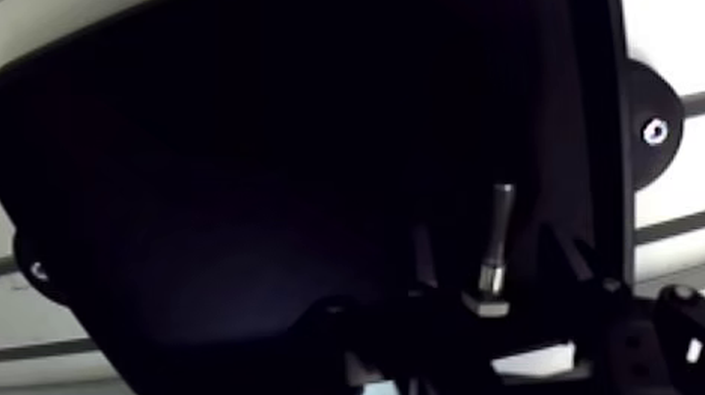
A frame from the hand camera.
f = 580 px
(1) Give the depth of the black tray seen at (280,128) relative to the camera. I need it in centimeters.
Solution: 16 cm
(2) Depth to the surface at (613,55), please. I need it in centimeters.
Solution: 14 cm
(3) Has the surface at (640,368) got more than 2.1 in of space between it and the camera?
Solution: Yes
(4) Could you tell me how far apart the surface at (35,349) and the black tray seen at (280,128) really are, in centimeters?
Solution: 19 cm
